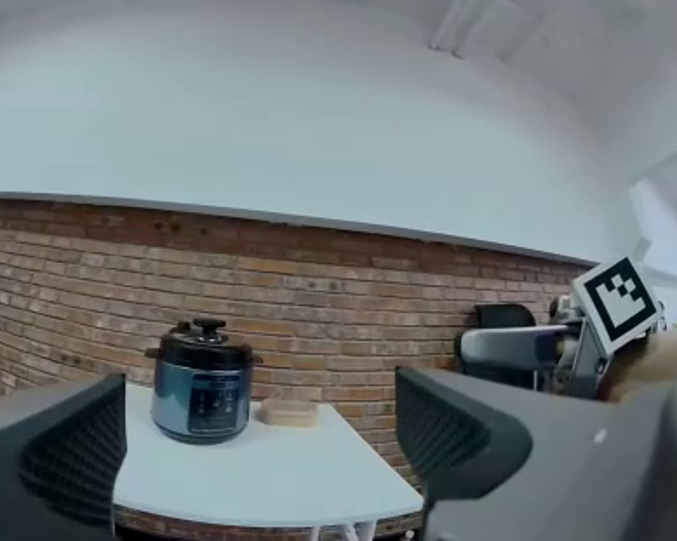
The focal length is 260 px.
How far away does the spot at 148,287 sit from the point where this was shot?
It's 81.2 centimeters away.
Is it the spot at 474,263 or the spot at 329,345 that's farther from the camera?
My answer is the spot at 474,263.
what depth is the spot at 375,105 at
The camera is 113.5 centimeters from the spot at 375,105.
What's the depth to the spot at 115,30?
It's about 77.6 centimeters away.
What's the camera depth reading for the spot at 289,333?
That's 96.1 centimeters.
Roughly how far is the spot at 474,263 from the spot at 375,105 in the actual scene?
About 89.8 centimeters, straight-line.
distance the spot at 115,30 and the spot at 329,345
Around 203.8 centimeters, point to point.
